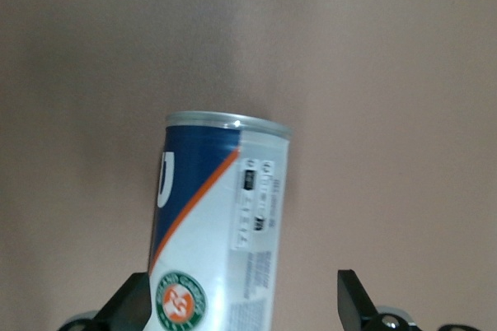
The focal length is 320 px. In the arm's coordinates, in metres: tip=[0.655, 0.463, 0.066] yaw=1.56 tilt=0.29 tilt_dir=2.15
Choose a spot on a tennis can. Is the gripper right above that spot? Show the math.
Tennis can: pixel (218, 244)
Spot straight below the gripper: (244, 279)
Gap right in the image ≈ -0.014 m
Gap up in the image ≈ 0.020 m
Image right, in the arm's axes = (cos(yaw), sin(yaw)) = (cos(1.56), sin(1.56)) = (0.011, 1.000)
Image up, in the arm's axes = (-sin(yaw), cos(yaw)) = (-1.000, 0.011)
Move = gap right · image right + gap up · image up = -0.014 · (0.011, 1.000) + 0.020 · (-1.000, 0.011) = (-0.020, -0.014) m
Goal = tip + move = (0.655, 0.463) + (-0.020, -0.014) = (0.635, 0.449) m
Distance to move = √((-0.020)² + (-0.014)²) = 0.024 m
Lined up (within 0.02 m)? 0.024 ≥ 0.02, so no
